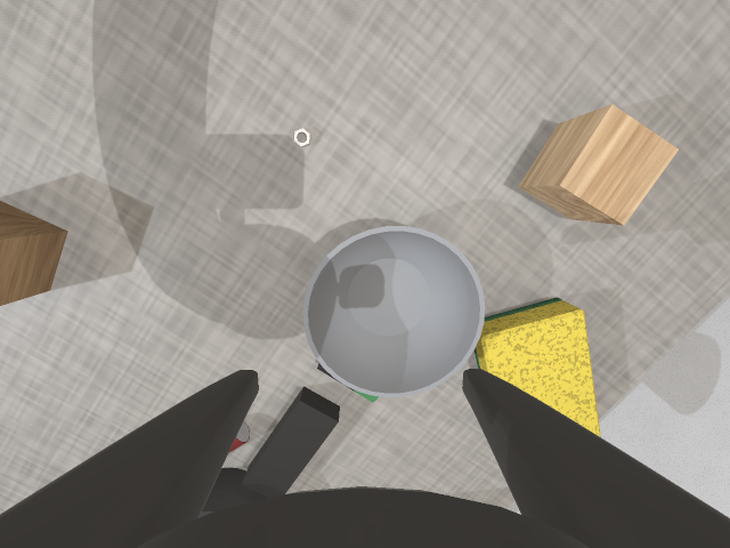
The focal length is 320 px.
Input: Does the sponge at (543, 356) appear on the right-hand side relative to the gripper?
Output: yes
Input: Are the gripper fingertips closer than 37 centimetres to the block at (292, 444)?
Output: yes
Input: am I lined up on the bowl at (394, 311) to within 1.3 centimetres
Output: no
